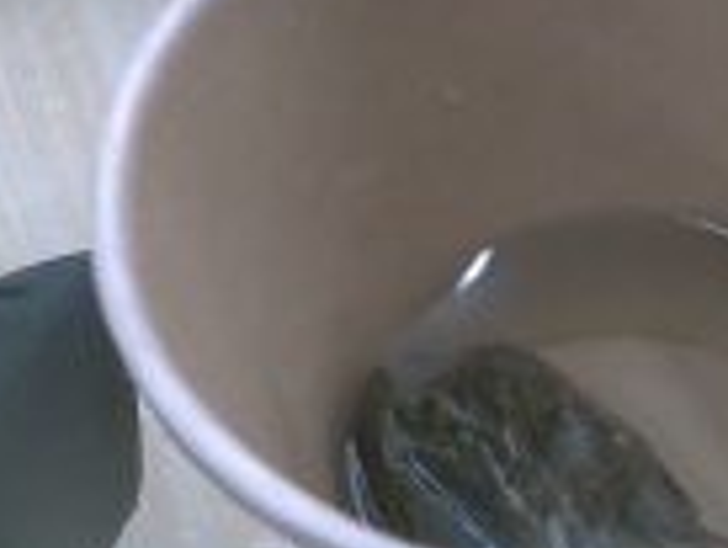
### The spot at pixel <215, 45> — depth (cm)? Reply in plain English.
From the lens, the spot at pixel <215, 45> is about 8.7 cm away.

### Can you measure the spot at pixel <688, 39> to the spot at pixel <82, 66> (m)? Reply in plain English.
Taking depth into account, the spot at pixel <688, 39> and the spot at pixel <82, 66> are 0.139 m apart.

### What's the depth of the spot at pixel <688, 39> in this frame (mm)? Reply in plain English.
Relative to the camera, the spot at pixel <688, 39> sits at a depth of 113 mm.

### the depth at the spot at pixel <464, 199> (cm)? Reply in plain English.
From the lens, the spot at pixel <464, 199> is about 11.8 cm away.

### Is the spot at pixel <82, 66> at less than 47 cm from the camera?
yes

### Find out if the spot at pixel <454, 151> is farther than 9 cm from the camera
yes

